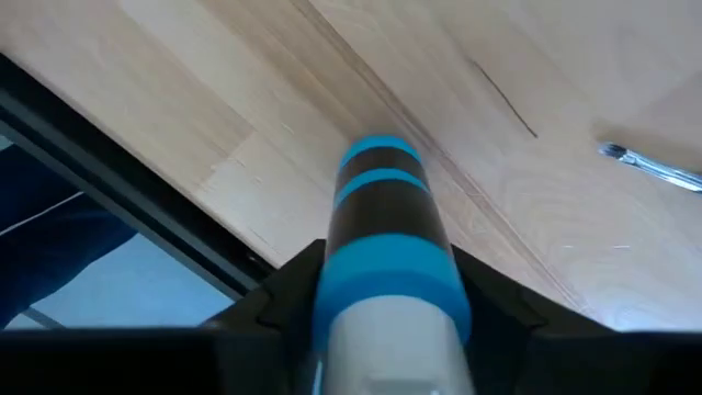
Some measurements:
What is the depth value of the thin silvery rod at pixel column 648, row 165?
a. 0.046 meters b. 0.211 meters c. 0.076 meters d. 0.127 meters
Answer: d. 0.127 meters
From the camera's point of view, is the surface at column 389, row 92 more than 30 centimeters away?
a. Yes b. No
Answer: b. No
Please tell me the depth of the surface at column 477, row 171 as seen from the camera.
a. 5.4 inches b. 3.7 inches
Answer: a. 5.4 inches
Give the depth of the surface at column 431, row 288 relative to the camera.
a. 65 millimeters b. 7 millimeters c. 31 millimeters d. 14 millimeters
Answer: a. 65 millimeters
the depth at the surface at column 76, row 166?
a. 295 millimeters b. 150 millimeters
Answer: b. 150 millimeters
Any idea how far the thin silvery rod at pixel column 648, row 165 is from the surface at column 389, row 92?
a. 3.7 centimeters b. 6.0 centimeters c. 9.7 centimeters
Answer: c. 9.7 centimeters
